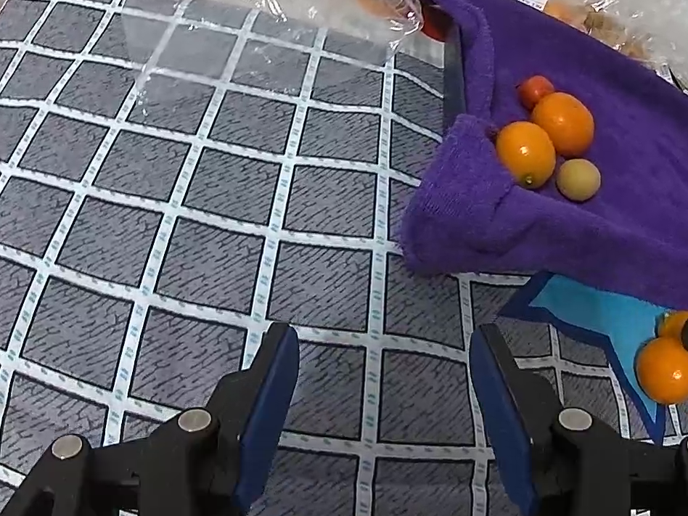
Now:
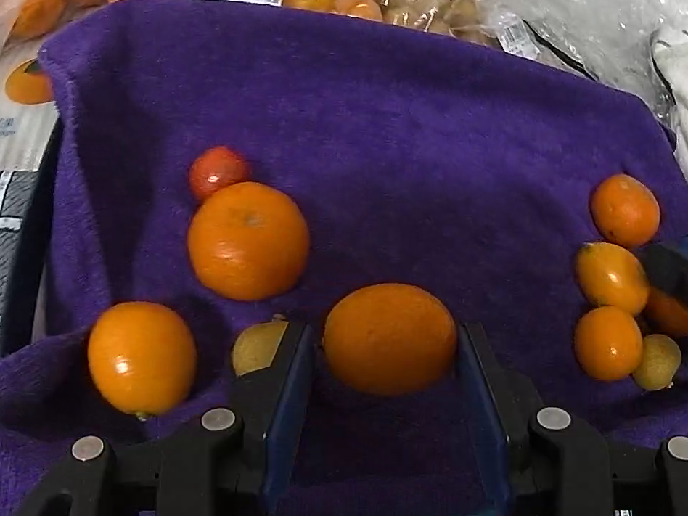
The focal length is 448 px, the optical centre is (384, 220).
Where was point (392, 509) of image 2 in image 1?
[652, 245]
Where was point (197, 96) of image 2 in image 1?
[503, 52]
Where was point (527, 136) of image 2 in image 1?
[669, 133]
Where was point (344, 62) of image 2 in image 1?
[580, 59]
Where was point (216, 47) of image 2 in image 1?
[516, 27]
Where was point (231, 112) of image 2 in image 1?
[522, 67]
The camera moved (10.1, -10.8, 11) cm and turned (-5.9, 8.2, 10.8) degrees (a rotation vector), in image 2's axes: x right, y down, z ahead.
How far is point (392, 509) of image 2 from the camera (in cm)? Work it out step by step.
Same point in image 1: (652, 245)
Lens distortion: too large to triangulate
Depth ≈ 10.1 cm
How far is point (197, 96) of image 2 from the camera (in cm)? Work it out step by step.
Same point in image 1: (503, 52)
Lens distortion: too large to triangulate
Depth ≈ 18.4 cm
